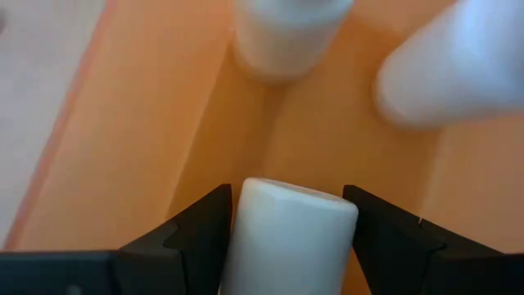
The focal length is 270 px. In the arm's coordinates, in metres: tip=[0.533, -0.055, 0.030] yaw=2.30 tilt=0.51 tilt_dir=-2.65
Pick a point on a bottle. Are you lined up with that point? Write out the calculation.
Bottle: at (282, 245)
Going straight down, the gripper lands at: (288, 196)
Gap right in the picture ≈ -0.008 m
Gap up in the picture ≈ -0.013 m
Picture right, in the arm's axes = (cos(yaw), sin(yaw)) = (cos(2.30), sin(2.30)) = (-0.666, 0.746)
Picture up, in the arm's axes = (-sin(yaw), cos(yaw)) = (-0.746, -0.666)
Move = gap right × picture right + gap up × picture up = -0.008 × (-0.666, 0.746) + (-0.013) × (-0.746, -0.666) = (0.015, 0.003) m
Goal = tip + move = (0.533, -0.055) + (0.015, 0.003) = (0.548, -0.052) m
Distance to move = √(0.015² + 0.003²) = 0.015 m
Lined up (within 0.02 m)? 0.015 < 0.02, so yes
